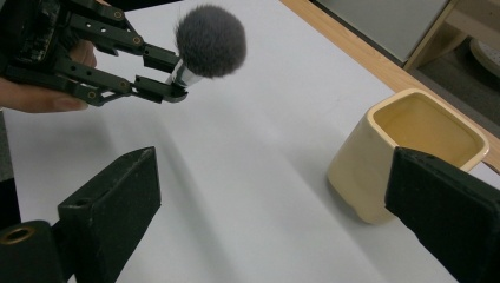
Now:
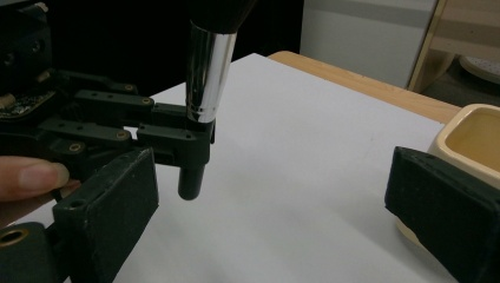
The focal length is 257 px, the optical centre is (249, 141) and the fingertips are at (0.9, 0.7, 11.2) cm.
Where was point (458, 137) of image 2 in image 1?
[390, 114]
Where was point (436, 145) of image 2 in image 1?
[366, 117]
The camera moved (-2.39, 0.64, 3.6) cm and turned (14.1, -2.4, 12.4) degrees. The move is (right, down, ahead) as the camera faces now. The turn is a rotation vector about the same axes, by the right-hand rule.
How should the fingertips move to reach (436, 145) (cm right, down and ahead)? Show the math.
Same point in image 1: (366, 117)
Lens distortion: small
With the camera's turn undone = (366, 117) rotated by (-14.1, 2.4, -12.4) degrees = (377, 154)
Disparity in x = 377 - 436 = -59 px
Pixels from centre = 377 - 249 = 128 px
Depth = (focal length * move right - pixels from centre * move ahead) / disparity = (257 * (-2.39) - 128 * 3.6) / (-59) = (-614.23 - 460.8) / (-59) = -1075.03 / (-59) = 18.2 cm
Right of the camera ≈ 13.4 cm
Down from the camera ≈ 0.3 cm
From the fingertips = (right, down, depth) - fingertips = (13.4, 0.3, 18.2) - (0.9, 0.7, 11.2) = (12.5, -0.4, 7.0) cm
Between the fingers? no
